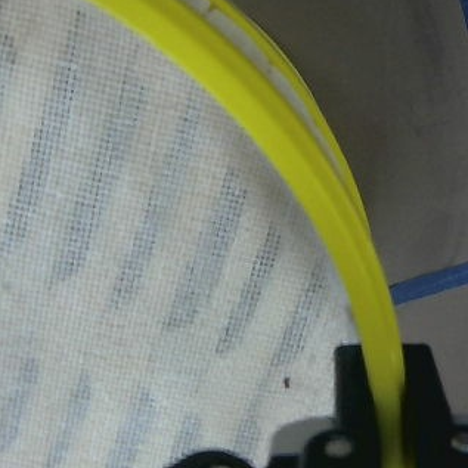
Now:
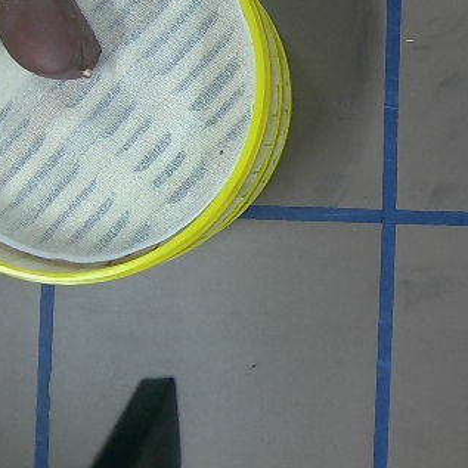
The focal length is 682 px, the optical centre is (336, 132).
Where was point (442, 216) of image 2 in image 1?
out of view
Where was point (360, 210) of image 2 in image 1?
out of view
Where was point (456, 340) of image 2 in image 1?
out of view
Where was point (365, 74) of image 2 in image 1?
[437, 47]
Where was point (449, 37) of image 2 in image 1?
out of view
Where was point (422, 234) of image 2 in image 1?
out of view
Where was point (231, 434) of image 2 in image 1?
out of view
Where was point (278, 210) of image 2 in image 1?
hidden
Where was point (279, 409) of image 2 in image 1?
out of view
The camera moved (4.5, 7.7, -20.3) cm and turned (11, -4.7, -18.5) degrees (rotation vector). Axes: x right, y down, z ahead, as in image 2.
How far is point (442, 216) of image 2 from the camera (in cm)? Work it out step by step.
In image 1: out of view, so can't triangulate
Estimated depth ≈ 47.7 cm
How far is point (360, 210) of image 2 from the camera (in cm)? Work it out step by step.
In image 1: out of view, so can't triangulate
Estimated depth ≈ 48.0 cm
